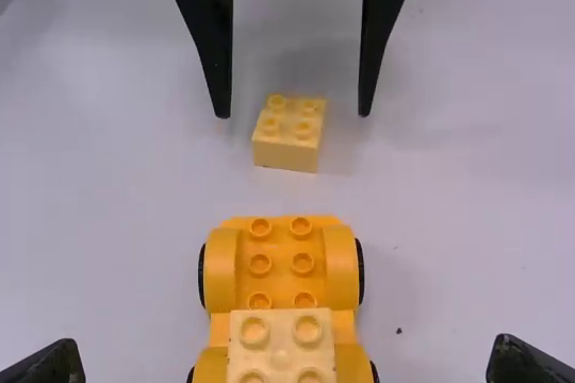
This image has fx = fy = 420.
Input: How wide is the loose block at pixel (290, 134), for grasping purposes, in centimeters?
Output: ~3 cm.
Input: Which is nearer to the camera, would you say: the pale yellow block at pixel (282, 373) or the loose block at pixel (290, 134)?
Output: The pale yellow block.
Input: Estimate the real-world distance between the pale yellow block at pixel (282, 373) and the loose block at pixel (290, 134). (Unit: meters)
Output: ~0.11 m.
